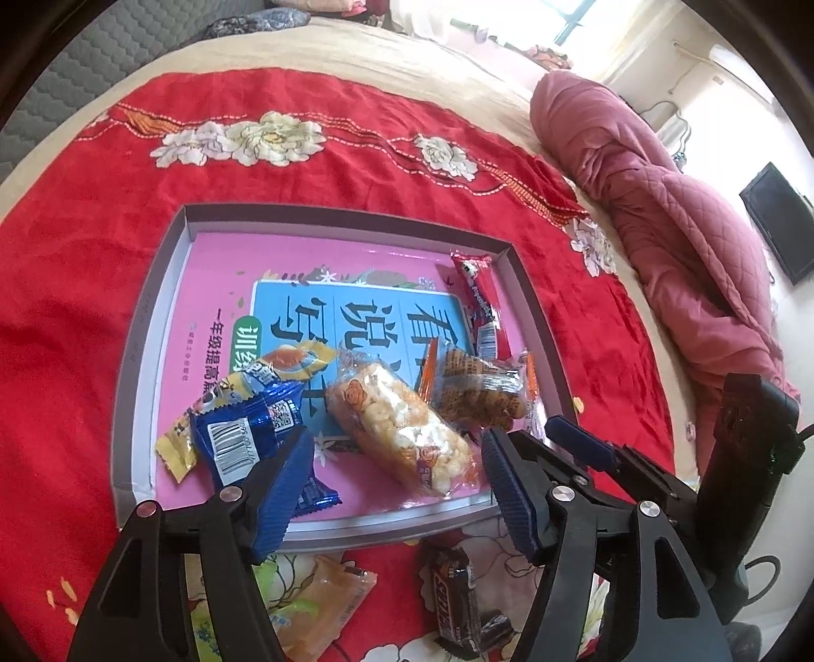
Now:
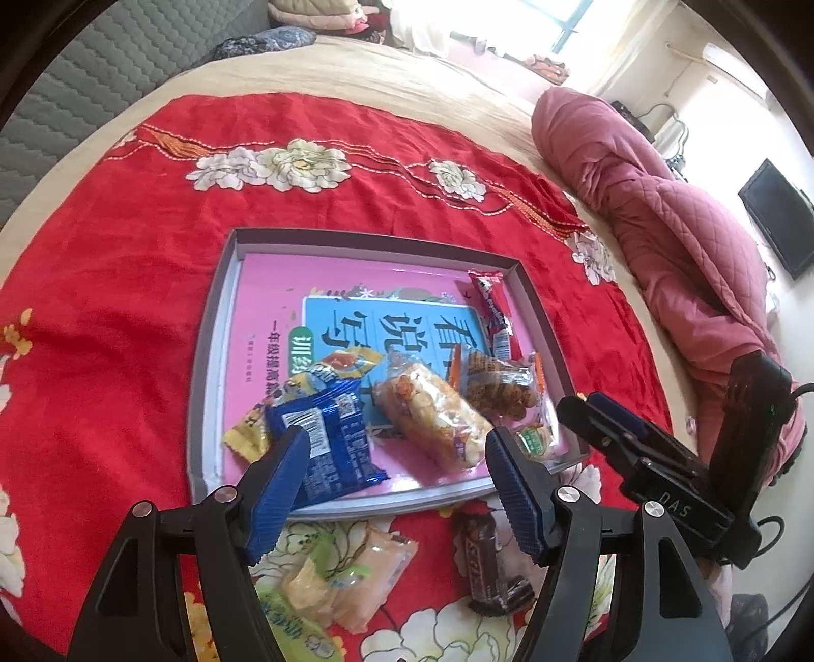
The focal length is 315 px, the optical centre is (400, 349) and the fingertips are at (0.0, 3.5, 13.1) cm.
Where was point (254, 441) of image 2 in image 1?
[180, 453]
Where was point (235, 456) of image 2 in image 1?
[165, 467]
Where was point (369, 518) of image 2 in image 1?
[318, 545]
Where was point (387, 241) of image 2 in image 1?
[358, 218]
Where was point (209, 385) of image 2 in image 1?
[141, 383]
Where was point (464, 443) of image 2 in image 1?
[430, 468]
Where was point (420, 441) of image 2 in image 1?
[379, 459]
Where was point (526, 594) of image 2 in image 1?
[504, 631]
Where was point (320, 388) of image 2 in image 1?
[257, 392]
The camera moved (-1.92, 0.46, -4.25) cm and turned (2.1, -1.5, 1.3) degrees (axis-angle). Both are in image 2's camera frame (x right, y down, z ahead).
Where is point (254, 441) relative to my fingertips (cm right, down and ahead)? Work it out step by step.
Same point in image 1: (180, 453)
Lens distortion: too large to triangulate
Depth ≈ 16.8 cm
Right of the camera ≈ -8.8 cm
Down from the camera ≈ 5.5 cm
Offset = (right, down, depth) - fingertips = (-8.8, 5.5, 16.8) - (0.0, 3.5, 13.1) = (-8.8, 2.0, 3.7) cm
Would the fingertips close on that exact spot? no
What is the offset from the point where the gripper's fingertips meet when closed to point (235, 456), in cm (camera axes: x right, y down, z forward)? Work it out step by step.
Same point in image 1: (165, 467)
Lens distortion: too large to triangulate
Depth ≈ 17.5 cm
Right of the camera ≈ -10.7 cm
Down from the camera ≈ 6.9 cm
Offset = (right, down, depth) - fingertips = (-10.7, 6.9, 17.5) - (0.0, 3.5, 13.1) = (-10.7, 3.4, 4.4) cm
Would the fingertips close on that exact spot? no
